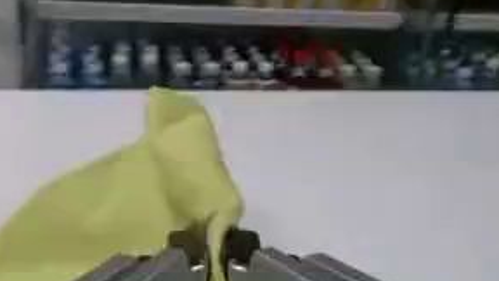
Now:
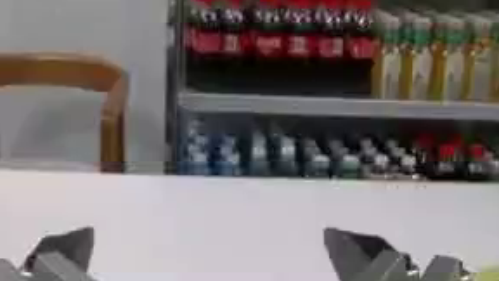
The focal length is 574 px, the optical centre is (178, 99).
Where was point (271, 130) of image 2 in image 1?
[135, 38]
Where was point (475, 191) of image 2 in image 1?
[276, 98]
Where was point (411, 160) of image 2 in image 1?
[269, 66]
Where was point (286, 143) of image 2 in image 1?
[149, 50]
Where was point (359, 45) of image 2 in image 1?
out of view
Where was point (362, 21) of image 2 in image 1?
out of view
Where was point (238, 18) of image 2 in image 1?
out of view
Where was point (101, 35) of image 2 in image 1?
out of view
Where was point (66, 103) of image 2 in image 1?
out of view
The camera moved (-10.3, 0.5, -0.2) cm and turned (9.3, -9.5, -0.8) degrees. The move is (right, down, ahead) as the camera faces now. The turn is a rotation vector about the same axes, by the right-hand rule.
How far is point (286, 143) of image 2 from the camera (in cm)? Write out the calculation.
Same point in image 1: (149, 50)
Lens distortion: small
With the camera's turn undone = (149, 50) rotated by (-9.3, 9.5, 0.8) degrees = (245, 144)
Parallax in x = 245 − 286 = -41 px
Pixels from centre = 245 − 178 = 67 px
Depth = (focal length × move right − pixels from centre × move ahead) / parallax = (574 × (-10.3) − 67 × (-0.2)) / (-41) = (-5912.2 − (-13.4)) / (-41) = -5898.8 / (-41) = 143.9 cm
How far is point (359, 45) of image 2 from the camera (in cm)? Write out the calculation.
Same point in image 1: out of view, so can't triangulate
Depth by eye ≈ 132.7 cm
